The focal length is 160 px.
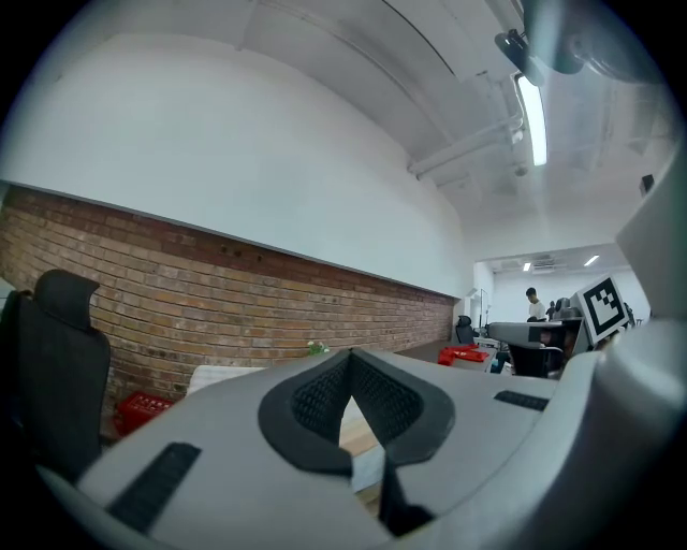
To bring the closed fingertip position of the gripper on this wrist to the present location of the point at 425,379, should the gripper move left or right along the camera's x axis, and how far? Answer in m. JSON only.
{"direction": "right", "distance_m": 0.030}

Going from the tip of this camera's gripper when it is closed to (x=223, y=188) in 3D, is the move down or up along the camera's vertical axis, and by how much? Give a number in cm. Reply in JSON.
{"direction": "up", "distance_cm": 47.2}

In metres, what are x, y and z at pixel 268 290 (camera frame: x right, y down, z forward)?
(-0.446, 0.096, 0.878)

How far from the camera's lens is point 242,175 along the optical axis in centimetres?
68.3

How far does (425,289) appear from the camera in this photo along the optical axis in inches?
70.32

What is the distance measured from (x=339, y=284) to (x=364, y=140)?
55.00 inches

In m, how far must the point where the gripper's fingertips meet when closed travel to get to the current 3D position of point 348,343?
1.172

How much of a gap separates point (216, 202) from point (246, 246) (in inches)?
11.16

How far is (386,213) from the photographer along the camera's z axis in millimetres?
1371

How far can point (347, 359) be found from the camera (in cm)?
9.9

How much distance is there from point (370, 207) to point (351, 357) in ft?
4.266

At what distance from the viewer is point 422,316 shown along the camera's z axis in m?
1.889

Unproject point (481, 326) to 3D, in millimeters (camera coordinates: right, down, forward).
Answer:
(3213, 1247, 3119)

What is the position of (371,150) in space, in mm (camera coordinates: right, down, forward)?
(247, -1199, 1350)

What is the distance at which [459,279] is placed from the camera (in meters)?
2.560

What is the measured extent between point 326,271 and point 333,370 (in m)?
1.045

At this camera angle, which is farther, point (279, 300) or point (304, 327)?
point (304, 327)

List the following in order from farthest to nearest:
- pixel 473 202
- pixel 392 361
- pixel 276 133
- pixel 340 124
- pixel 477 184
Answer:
pixel 473 202, pixel 477 184, pixel 340 124, pixel 276 133, pixel 392 361

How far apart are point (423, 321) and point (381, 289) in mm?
927

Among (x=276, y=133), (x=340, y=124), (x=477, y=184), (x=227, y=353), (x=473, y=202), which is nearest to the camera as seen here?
(x=227, y=353)

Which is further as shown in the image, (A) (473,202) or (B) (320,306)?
(A) (473,202)

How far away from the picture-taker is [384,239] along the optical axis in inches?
51.68

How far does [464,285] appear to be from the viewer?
269.6 centimetres

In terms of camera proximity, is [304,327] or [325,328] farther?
[325,328]

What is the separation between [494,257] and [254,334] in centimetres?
369.5

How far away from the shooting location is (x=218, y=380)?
55.1 cm

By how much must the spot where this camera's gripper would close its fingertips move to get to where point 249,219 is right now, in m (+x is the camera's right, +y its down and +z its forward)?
(-0.485, -0.321, 0.599)
